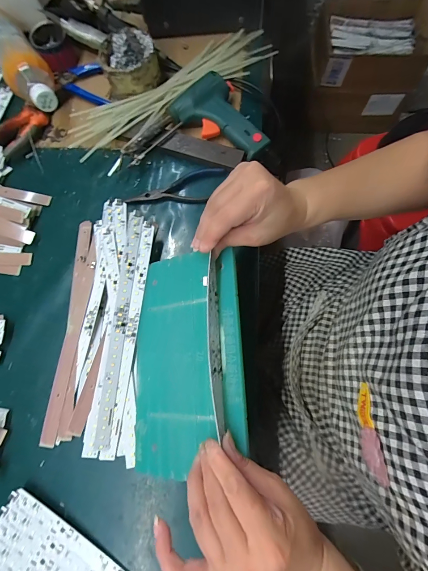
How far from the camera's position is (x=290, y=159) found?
1290 millimetres

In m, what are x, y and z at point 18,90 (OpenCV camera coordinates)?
(-0.282, -0.281, 0.408)

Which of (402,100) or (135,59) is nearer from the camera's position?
(135,59)

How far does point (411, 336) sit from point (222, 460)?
0.557 ft

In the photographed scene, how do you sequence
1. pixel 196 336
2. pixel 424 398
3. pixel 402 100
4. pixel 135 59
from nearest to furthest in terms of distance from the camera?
pixel 424 398 < pixel 196 336 < pixel 135 59 < pixel 402 100

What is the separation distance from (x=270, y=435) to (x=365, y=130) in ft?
4.180

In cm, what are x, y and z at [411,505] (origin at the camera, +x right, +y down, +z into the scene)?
(13.3, 14.8, 19.4)

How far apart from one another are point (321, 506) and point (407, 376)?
1.087ft

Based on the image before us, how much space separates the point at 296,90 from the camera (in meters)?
1.019

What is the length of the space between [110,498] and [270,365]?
0.277m

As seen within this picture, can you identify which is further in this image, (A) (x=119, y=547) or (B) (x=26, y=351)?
(B) (x=26, y=351)

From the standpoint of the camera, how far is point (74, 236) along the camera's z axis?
41.1 centimetres

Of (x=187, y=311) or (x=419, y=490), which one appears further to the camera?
(x=187, y=311)

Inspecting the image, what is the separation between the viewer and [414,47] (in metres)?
0.921

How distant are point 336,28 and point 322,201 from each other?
3.539ft

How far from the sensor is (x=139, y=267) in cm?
36.6

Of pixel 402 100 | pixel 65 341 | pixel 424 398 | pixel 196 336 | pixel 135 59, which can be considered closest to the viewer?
pixel 424 398

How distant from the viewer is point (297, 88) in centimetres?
101.6

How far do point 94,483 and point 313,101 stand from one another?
1.272 metres

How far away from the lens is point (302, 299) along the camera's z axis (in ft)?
1.573

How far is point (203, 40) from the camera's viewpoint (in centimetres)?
46.4

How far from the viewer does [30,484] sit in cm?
33.1

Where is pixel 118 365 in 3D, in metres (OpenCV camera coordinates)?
(-0.115, 0.097, 0.345)
